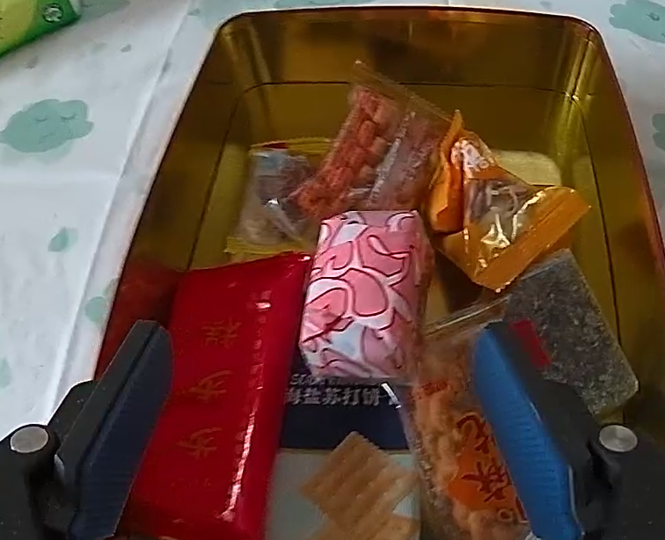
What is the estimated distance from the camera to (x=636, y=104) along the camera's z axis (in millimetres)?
246

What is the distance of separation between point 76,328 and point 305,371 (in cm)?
11.1

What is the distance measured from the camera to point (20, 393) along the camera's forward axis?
0.211 meters

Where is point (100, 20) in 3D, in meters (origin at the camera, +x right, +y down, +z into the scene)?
(-0.167, -0.174, 0.333)

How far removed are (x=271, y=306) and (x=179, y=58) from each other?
194mm

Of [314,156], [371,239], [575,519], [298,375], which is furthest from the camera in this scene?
[314,156]

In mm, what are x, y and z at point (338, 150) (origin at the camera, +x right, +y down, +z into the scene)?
(2, -45, 203)

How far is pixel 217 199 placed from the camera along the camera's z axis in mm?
244

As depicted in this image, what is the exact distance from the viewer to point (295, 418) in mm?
178

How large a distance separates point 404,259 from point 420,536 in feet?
0.293

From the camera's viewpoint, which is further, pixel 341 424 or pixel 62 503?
pixel 341 424

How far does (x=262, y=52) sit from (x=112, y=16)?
166mm

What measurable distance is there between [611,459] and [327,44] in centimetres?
22.3

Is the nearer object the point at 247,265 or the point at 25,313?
the point at 247,265

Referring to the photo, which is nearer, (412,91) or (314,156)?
(314,156)

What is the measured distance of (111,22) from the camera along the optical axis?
33.0 cm

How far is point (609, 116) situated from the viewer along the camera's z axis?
0.199 meters

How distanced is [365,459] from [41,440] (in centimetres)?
11.6

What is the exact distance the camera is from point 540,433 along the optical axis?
8.2 cm

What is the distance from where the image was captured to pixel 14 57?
1.075 ft

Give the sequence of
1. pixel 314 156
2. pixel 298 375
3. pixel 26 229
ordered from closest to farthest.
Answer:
pixel 298 375, pixel 314 156, pixel 26 229

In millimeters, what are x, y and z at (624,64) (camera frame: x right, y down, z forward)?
(168, -111, 260)

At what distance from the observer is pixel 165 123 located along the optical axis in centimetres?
27.4
